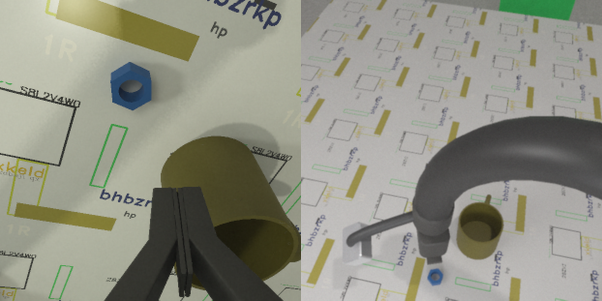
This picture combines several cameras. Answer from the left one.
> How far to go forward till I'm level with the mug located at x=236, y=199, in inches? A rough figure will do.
2 in.
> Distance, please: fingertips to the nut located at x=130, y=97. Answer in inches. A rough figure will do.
4 in.
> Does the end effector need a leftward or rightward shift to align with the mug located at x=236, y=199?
Right.
